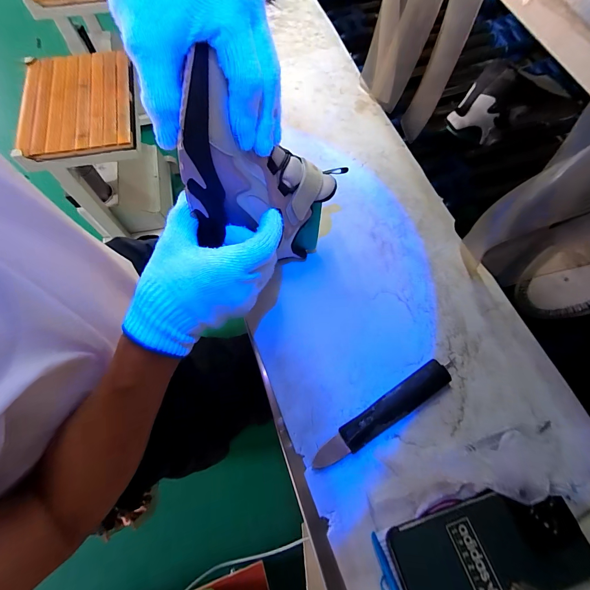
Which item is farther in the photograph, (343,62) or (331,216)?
(343,62)

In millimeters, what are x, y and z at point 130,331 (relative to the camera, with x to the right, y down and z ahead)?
(-146, 33, 280)

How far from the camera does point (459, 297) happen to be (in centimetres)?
37.9

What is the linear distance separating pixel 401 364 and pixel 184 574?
0.859 meters

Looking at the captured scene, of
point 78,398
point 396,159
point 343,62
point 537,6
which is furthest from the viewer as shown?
point 343,62

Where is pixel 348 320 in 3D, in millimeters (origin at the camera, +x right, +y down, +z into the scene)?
(63, 30, 372)

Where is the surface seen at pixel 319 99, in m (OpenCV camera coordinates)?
(0.039, -0.313, 0.504)

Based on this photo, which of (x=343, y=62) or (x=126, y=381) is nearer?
(x=126, y=381)

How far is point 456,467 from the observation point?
0.309m

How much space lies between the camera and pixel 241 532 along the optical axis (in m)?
0.849

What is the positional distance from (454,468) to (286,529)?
27.72 inches

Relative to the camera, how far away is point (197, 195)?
10.72 inches

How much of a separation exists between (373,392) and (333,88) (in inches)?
18.49

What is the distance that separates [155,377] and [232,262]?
14.1 centimetres

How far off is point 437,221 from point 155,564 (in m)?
1.081

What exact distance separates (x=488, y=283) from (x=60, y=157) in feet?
3.196

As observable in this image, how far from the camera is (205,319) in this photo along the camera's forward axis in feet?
0.919

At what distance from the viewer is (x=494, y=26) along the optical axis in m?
0.632

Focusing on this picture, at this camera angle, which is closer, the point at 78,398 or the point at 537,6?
the point at 537,6

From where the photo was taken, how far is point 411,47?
0.418m

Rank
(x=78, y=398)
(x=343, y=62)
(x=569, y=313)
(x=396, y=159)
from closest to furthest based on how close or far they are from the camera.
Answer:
(x=78, y=398) → (x=569, y=313) → (x=396, y=159) → (x=343, y=62)

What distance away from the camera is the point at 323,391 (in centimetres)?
34.2

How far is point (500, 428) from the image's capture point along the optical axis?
32.0 cm
